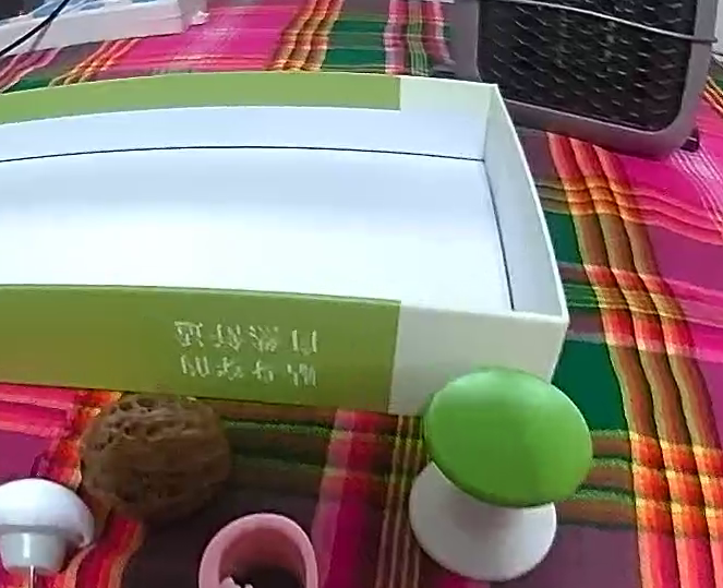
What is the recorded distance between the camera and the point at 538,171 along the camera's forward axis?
277 mm

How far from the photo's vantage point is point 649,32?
0.840ft

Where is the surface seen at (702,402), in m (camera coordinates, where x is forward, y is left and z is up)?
(0.175, -0.099, -0.025)

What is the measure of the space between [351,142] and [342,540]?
0.582ft

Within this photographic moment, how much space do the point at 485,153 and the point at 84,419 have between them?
0.186 metres

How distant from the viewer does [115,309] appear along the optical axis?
147 mm

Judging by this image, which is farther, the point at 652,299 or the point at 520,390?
the point at 652,299

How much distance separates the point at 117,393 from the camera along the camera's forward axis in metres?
0.166

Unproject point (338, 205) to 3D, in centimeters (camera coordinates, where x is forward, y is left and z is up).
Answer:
(24.0, 0.7, 3.2)

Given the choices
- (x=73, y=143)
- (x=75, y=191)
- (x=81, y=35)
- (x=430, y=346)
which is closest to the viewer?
(x=430, y=346)

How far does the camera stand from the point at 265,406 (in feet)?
0.536

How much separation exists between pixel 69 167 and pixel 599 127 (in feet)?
0.759

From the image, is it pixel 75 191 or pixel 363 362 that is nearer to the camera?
pixel 363 362

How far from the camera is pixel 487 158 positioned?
10.27 inches

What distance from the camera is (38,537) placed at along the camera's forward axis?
0.113 metres

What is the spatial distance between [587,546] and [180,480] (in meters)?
0.090

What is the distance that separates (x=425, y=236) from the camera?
0.743ft

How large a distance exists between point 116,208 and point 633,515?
0.200m

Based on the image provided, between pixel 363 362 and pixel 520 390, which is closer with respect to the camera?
pixel 520 390

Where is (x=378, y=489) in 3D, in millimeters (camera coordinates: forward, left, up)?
(146, -4, -43)

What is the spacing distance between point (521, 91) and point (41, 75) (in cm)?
29.0

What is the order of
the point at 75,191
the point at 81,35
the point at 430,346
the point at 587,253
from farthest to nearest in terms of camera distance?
1. the point at 81,35
2. the point at 75,191
3. the point at 587,253
4. the point at 430,346

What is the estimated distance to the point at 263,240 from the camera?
8.75 inches
